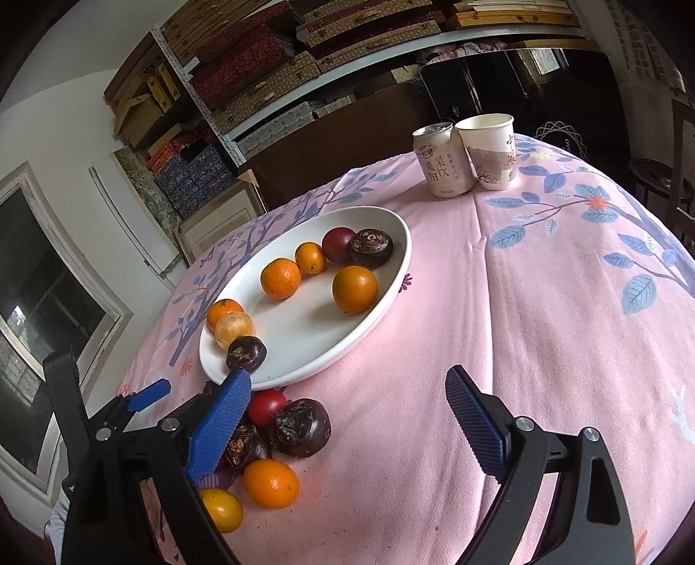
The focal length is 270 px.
If x-coordinates increased from the right edge toward the left edge, would the big orange at pixel (281, 277) have a higher x-coordinate than the paper cup? -> yes
If the camera had to dodge the paper cup, which way should it dodge, right or left? -> left
If someone viewed this photo upside down, would the big orange at pixel (281, 277) look higher than the paper cup to them? -> yes
